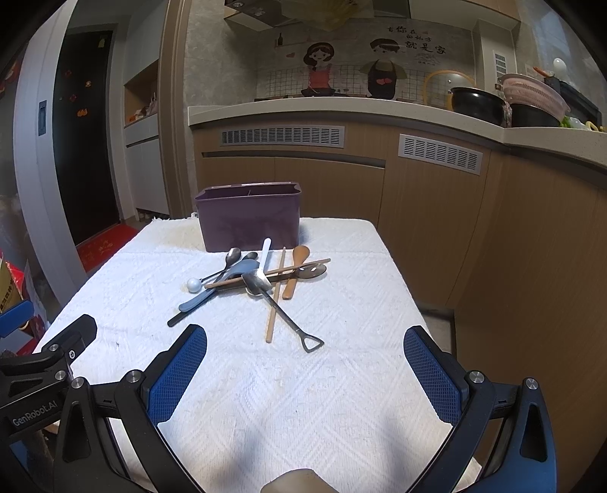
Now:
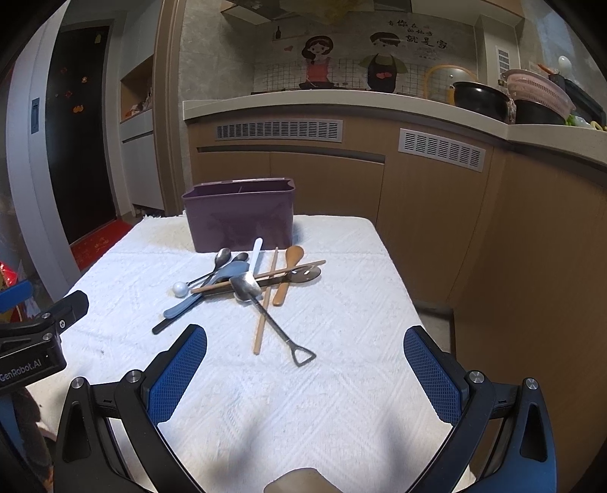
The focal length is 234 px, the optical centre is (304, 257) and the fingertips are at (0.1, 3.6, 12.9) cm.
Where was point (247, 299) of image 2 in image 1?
[258, 293]
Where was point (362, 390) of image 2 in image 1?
[367, 374]
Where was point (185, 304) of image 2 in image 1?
[199, 298]
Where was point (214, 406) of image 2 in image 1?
[230, 389]
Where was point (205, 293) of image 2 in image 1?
[218, 288]
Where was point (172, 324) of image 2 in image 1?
[187, 318]
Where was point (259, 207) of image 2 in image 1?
[267, 210]
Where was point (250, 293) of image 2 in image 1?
[261, 288]
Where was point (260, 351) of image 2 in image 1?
[272, 340]
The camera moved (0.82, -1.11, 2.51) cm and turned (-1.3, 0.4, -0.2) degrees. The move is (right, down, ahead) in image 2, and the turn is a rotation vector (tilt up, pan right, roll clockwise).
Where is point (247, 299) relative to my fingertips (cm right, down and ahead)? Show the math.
In image 1: (258, 293)
Lens distortion: small
Corrected for the turn = (258, 293) rotated by (1.3, -0.4, 0.2) degrees = (256, 287)
Parallax in y = 287 - 299 = -12 px
Pixels from centre = 287 - 257 = 30 px
Depth = (focal length * move down - pixels from centre * move ahead) / parallax = (234 * (-1.11) - 30 * 2.51) / (-12) = (-259.74 - 75.3) / (-12) = -335.04 / (-12) = 27.9 cm
Right of the camera ≈ -7.1 cm
Down from the camera ≈ 5.2 cm
From the fingertips = (right, down, depth) - fingertips = (-7.1, 5.2, 27.9) - (0.1, 3.6, 12.9) = (-7.2, 1.6, 15.0) cm
Between the fingers? no
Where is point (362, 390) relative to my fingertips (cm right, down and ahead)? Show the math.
In image 1: (367, 374)
Lens distortion: too large to triangulate
Depth ≈ 19.3 cm
Right of the camera ≈ 5.5 cm
Down from the camera ≈ 12.8 cm
From the fingertips = (right, down, depth) - fingertips = (5.5, 12.8, 19.3) - (0.1, 3.6, 12.9) = (5.4, 9.2, 6.4) cm
Between the fingers? no
